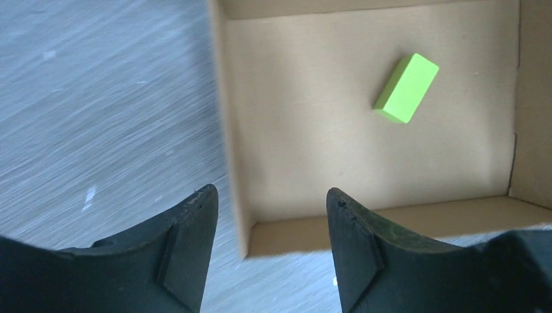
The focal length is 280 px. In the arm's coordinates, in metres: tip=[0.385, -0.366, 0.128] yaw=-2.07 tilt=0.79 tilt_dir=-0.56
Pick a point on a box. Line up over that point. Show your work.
Box: at (449, 171)
Going straight down, the gripper lands at: (266, 168)
Offset right in the picture ≈ 0.169 m
Offset up in the picture ≈ -0.003 m
Picture right, in the arm's axes = (cos(yaw), sin(yaw)) = (cos(-2.07), sin(-2.07)) = (-0.479, -0.878)
Picture up, in the arm's axes = (-sin(yaw), cos(yaw)) = (0.878, -0.479)
Move = offset right × picture right + offset up × picture up = 0.169 × (-0.479, -0.878) + (-0.003) × (0.878, -0.479) = (-0.084, -0.147) m
New position = tip + move = (0.385, -0.366) + (-0.084, -0.147) = (0.301, -0.513) m
Distance to move = √((-0.084)² + (-0.147)²) = 0.169 m
Lined up to begin with (within 0.02 m)? 0.169 ≥ 0.02, so no
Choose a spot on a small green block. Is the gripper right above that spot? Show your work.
Small green block: at (414, 72)
Going straight down, the gripper lands at: (266, 168)
Offset right in the picture ≈ 0.116 m
Offset up in the picture ≈ 0.079 m
Picture right, in the arm's axes = (cos(yaw), sin(yaw)) = (cos(-2.07), sin(-2.07)) = (-0.479, -0.878)
Picture up, in the arm's axes = (-sin(yaw), cos(yaw)) = (0.878, -0.479)
Move = offset right × picture right + offset up × picture up = 0.116 × (-0.479, -0.878) + 0.079 × (0.878, -0.479) = (0.014, -0.140) m
New position = tip + move = (0.385, -0.366) + (0.014, -0.140) = (0.399, -0.506) m
Distance to move = √(0.014² + (-0.140)²) = 0.141 m
Lined up (within 0.02 m)? 0.141 ≥ 0.02, so no
